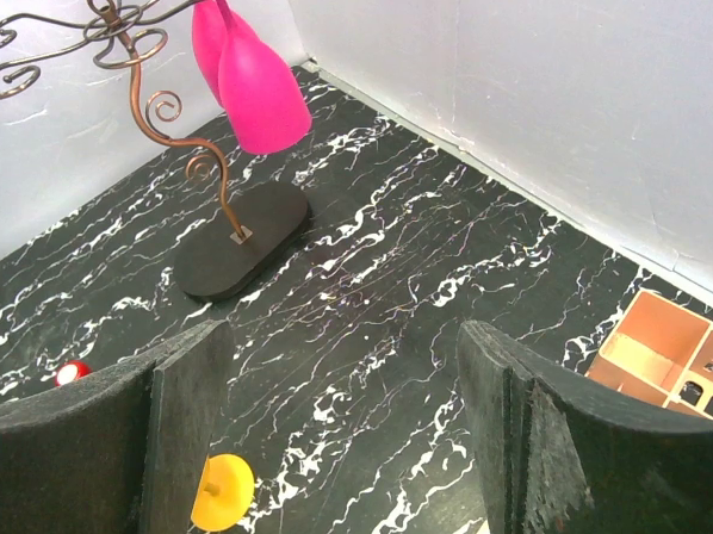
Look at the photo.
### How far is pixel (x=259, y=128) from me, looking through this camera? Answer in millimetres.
481 millimetres from the camera.

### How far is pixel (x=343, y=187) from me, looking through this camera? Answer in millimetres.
702 millimetres from the camera.

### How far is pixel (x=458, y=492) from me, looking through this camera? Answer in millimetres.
443 millimetres from the camera.

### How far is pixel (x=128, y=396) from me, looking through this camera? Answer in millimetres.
86 millimetres from the camera.

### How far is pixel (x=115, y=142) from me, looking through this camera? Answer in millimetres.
815 millimetres from the camera.

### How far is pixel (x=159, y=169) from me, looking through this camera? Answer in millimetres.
814 millimetres from the camera.

